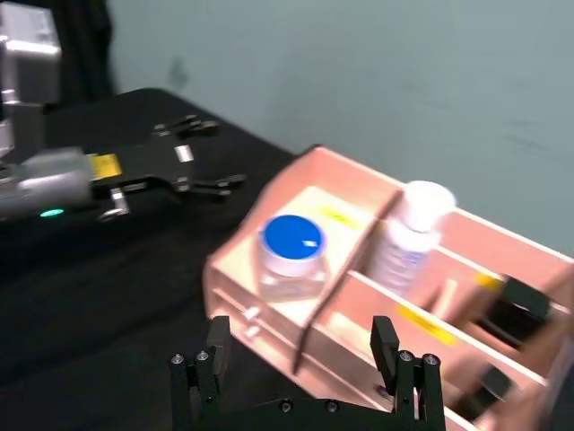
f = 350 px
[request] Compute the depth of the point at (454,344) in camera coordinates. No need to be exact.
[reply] 281 millimeters.
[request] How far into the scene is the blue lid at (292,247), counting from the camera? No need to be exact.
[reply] 280 millimeters.
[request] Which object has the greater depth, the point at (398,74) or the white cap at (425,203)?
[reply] The point at (398,74).
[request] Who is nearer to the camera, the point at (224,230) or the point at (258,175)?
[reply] The point at (224,230).
